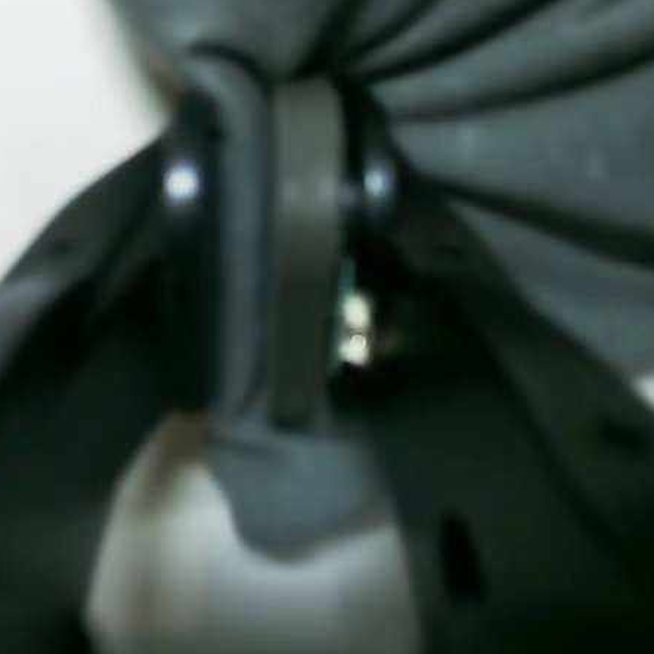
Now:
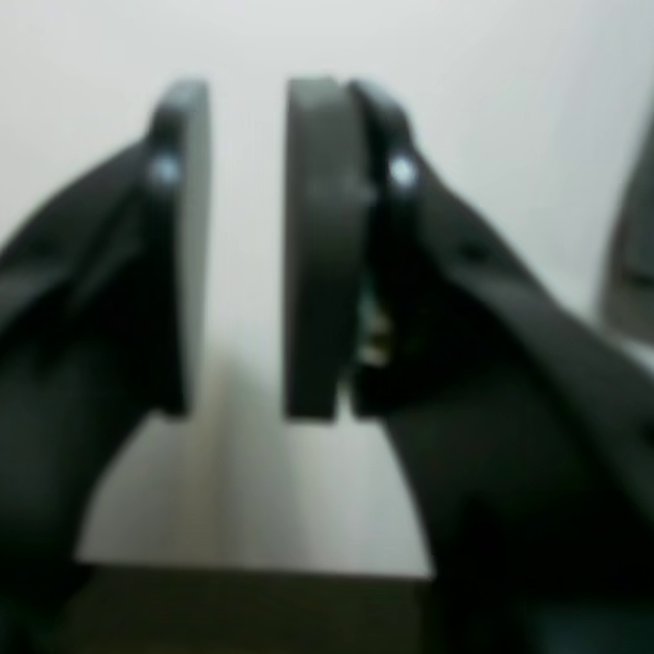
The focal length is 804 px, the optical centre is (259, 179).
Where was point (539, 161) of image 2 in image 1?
out of view
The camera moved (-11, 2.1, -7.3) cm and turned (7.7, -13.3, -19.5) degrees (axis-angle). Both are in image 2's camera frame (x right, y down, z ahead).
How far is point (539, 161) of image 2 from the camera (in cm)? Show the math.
Match in image 1: out of view, so can't triangulate
Depth by eye ≈ 18.5 cm
